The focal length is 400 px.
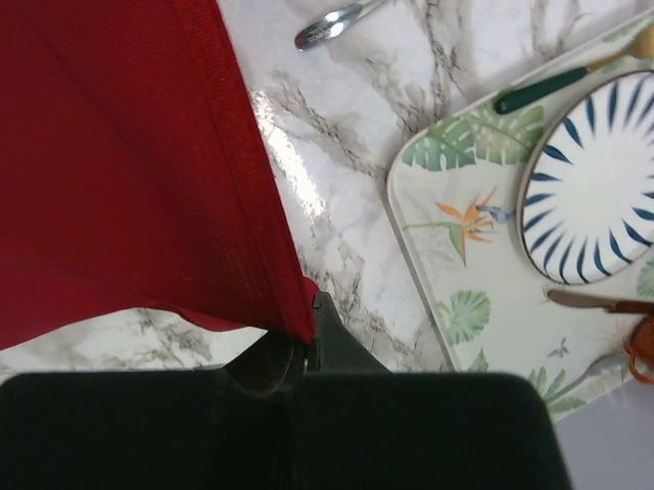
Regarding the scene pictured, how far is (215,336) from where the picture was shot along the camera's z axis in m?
0.35

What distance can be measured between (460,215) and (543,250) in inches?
3.92

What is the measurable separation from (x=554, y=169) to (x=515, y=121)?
6.0cm

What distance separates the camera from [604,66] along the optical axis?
33.4 cm

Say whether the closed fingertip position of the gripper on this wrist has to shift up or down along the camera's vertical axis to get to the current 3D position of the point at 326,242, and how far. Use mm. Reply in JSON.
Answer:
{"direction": "up", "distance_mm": 24}

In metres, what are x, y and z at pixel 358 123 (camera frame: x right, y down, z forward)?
(0.022, -0.095, 0.306)

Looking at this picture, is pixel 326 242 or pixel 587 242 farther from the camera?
pixel 587 242

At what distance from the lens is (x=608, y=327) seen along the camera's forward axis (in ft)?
1.60

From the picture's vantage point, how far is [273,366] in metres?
0.08

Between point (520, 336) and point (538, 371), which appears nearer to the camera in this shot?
point (520, 336)

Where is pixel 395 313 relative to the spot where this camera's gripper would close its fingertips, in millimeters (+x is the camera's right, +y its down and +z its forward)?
(71, 47, 248)

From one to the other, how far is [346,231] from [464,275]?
132 mm

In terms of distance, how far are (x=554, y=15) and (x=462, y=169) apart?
0.445ft

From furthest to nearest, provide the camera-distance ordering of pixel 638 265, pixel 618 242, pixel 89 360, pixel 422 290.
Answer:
pixel 638 265
pixel 618 242
pixel 422 290
pixel 89 360

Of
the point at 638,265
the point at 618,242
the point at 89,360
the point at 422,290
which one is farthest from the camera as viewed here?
the point at 638,265

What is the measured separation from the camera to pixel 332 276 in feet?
1.18

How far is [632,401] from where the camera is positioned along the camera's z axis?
1.677 ft

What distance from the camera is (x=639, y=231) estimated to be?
41.4 cm

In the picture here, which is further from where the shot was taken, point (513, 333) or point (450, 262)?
point (513, 333)

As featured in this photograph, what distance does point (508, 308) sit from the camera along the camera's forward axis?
42.6 centimetres

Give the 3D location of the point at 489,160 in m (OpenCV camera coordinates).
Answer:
(0.138, -0.075, 0.345)

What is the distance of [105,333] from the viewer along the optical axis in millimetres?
326

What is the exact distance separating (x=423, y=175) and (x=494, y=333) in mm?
211

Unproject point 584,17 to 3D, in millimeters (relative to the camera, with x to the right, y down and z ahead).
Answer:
(204, -184, 319)

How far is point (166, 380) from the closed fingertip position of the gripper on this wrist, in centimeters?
11.6

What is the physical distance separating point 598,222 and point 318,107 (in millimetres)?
305

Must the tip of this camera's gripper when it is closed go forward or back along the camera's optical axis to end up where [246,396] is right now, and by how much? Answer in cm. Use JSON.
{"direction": "back", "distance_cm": 10.7}
